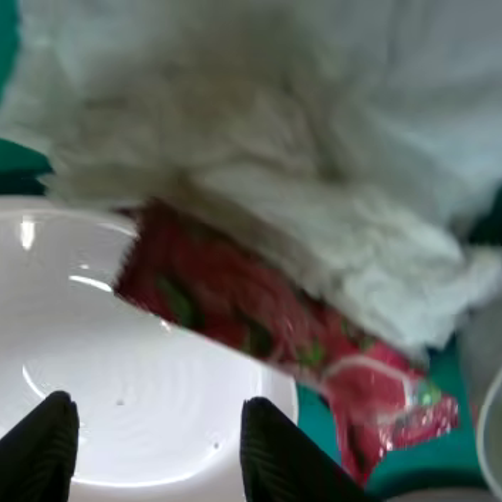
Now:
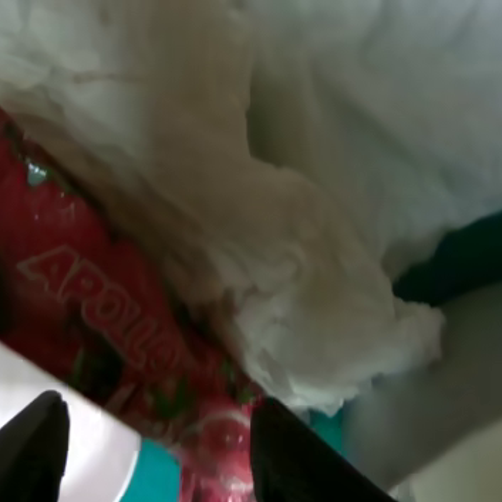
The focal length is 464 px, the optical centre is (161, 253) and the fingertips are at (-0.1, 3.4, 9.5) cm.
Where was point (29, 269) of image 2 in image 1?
[206, 290]
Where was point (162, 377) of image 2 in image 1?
[300, 340]
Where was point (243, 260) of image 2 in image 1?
[337, 250]
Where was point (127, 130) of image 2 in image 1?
[237, 191]
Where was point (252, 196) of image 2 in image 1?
[331, 207]
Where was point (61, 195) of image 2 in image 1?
[208, 239]
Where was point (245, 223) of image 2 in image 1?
[331, 225]
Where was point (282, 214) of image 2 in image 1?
[355, 214]
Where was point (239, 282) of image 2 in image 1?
[338, 265]
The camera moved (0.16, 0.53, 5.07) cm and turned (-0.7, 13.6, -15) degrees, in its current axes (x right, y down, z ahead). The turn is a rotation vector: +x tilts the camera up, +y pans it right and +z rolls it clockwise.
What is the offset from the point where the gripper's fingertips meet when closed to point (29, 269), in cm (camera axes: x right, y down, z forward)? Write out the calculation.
In image 1: (206, 290)
Lens distortion: small
Corrected for the turn = (206, 290) rotated by (0.7, -13.6, 15) degrees = (86, 281)
Parallax in x = 86 - 29 = 57 px
Pixels from centre = 86 - 161 = -75 px
Depth = (focal length × move right - pixels from centre × move ahead) / parallax = (464 × 0.16 - (-75) × 5.07) / 57 = (74.24 - (-380.25)) / 57 = 454.49 / 57 = 8.0 cm
Right of the camera = (x - centre x) × depth / focal length = (29 - 161) × 8.0 / 464 = -2.3 cm
Down from the camera = (y - centre y) × depth / focal length = (269 - 253) × 8.0 / 464 = 0.3 cm
Offset = (right, down, depth) - fingertips = (-2.3, 0.3, 8.0) - (-0.1, 3.4, 9.5) = (-2.2, -3.1, -1.5) cm
Would closing now pinch that exact spot? no
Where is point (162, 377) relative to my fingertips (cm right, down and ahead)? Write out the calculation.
In image 1: (300, 340)
Lens distortion: small
Corrected for the turn = (300, 340) rotated by (0.7, -13.6, 15) degrees = (162, 349)
Parallax in y = 349 - 377 = -28 px
Pixels from centre = 349 - 253 = 96 px
Depth = (focal length × move down - pixels from centre × move ahead) / parallax = (464 × 0.53 - 96 × 5.07) / (-28) = (245.92 - 486.72) / (-28) = -240.8 / (-28) = 8.6 cm
Right of the camera = (x - centre x) × depth / focal length = (162 - 161) × 8.6 / 464 = 0.0 cm
Down from the camera = (y - centre y) × depth / focal length = (377 - 253) × 8.6 / 464 = 2.3 cm
Offset = (right, down, depth) - fingertips = (0.0, 2.3, 8.6) - (-0.1, 3.4, 9.5) = (0.1, -1.1, -0.9) cm
Would closing now pinch that exact spot? maybe
